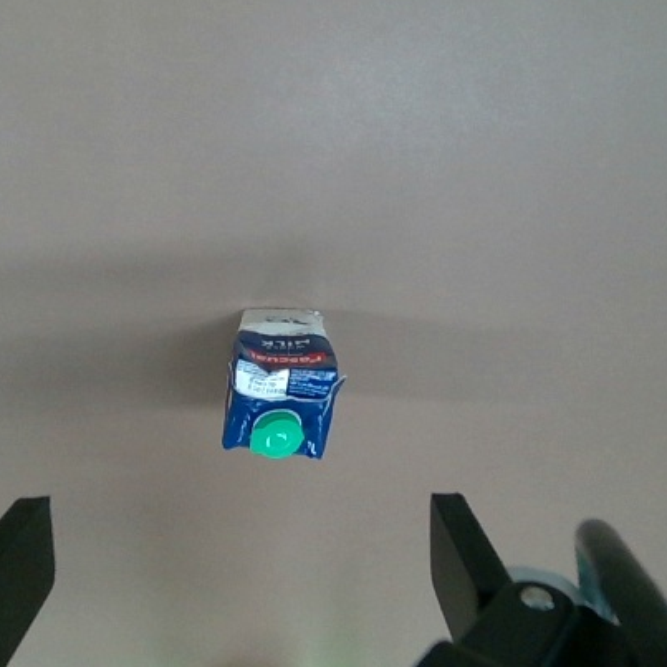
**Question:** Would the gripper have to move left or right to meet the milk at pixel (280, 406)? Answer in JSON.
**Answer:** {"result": "right"}

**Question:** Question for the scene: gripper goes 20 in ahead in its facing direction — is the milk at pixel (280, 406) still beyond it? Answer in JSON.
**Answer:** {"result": false}

